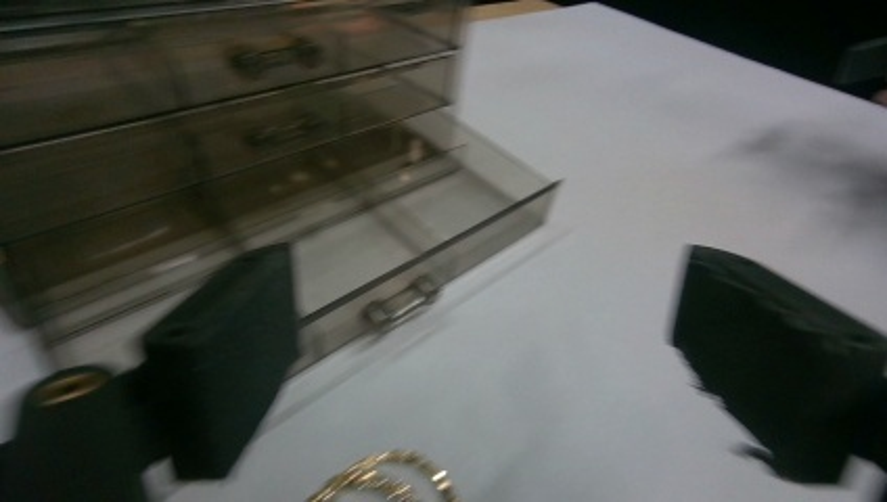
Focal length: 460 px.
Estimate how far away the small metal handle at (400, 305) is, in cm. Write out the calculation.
Physical span ≈ 3.5 cm
Endpoints: (368, 322), (440, 285)
Apparent span = √((440 - 368)² + (322 - 285)²) = 81 px
Depth = focal length × physical span / apparent span = 460 × 3.5 / 81 = 19.9 cm
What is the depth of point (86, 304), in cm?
18.5
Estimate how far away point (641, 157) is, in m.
0.342
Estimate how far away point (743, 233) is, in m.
0.288
